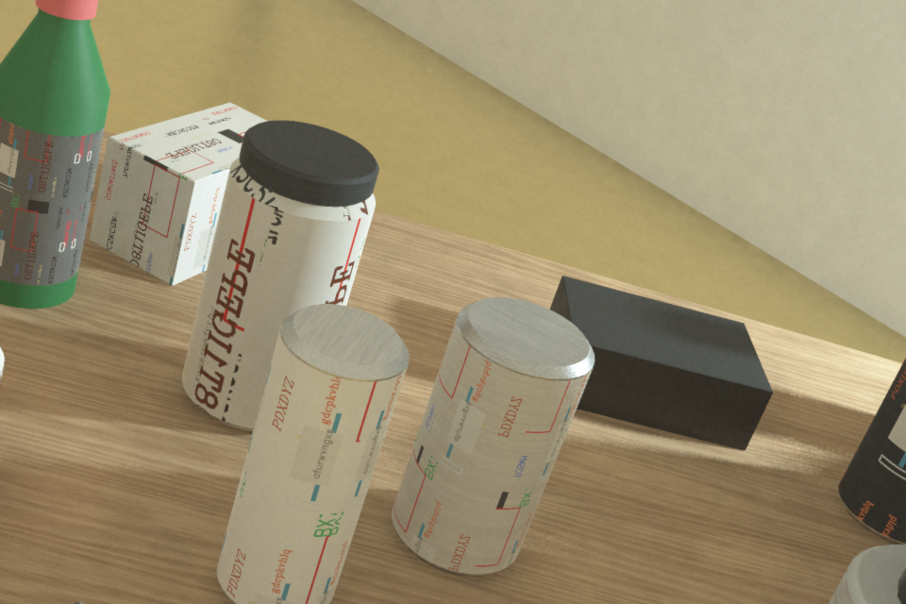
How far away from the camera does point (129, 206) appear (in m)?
0.783

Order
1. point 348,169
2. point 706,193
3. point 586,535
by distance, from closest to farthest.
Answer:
point 348,169 → point 586,535 → point 706,193

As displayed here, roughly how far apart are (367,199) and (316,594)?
0.195 metres

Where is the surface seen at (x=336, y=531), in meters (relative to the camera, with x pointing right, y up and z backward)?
(-0.048, -0.095, -0.547)

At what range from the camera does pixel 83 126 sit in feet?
2.234

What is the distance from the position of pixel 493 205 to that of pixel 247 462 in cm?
262.6

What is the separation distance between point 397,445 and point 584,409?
14.2 cm

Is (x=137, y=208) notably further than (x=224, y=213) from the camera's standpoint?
Yes

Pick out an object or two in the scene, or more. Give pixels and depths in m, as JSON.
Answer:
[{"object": "jar", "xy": [276, 256], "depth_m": 0.629}]

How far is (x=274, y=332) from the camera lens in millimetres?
648

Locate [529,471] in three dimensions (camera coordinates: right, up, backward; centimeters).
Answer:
(3.5, -7.7, -60.2)

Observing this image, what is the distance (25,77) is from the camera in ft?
2.177

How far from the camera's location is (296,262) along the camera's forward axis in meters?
0.631

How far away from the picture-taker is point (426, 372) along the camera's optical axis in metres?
0.786

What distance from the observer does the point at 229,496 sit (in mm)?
631

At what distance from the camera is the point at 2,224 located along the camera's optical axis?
69.7 cm

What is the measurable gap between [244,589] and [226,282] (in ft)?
0.523

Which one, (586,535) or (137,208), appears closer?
(586,535)
